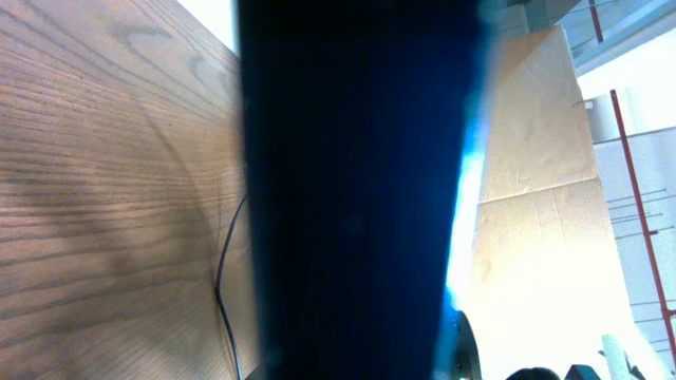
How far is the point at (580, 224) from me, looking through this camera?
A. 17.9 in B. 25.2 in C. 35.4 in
C. 35.4 in

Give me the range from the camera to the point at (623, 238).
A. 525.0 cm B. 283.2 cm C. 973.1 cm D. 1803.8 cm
B. 283.2 cm

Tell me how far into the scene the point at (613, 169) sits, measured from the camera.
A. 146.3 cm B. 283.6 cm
B. 283.6 cm

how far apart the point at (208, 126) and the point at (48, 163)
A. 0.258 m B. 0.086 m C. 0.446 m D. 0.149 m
A. 0.258 m

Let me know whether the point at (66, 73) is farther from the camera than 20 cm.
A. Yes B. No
A. Yes

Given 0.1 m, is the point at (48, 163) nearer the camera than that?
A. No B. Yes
A. No

